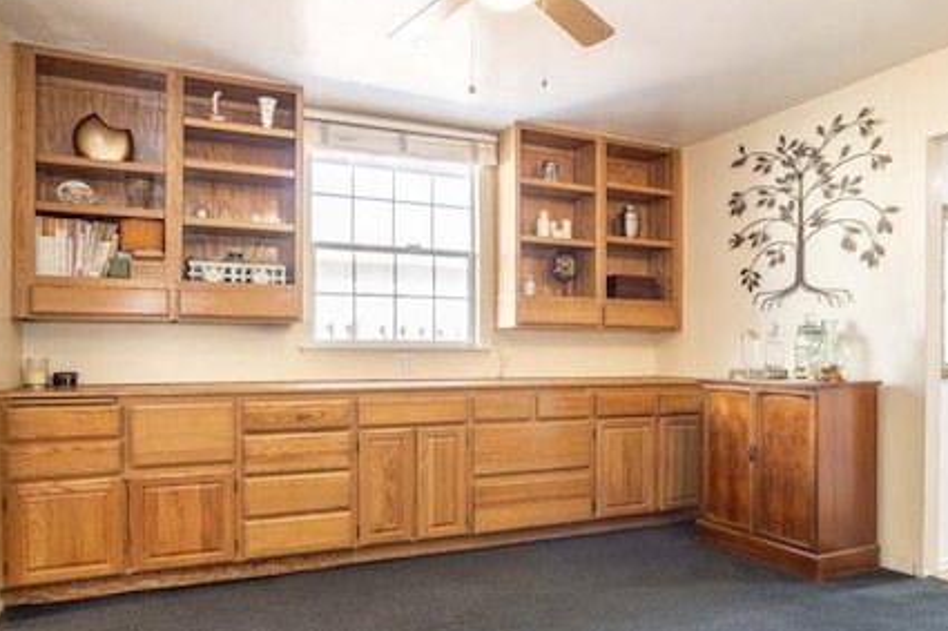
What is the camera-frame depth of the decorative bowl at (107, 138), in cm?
352.5
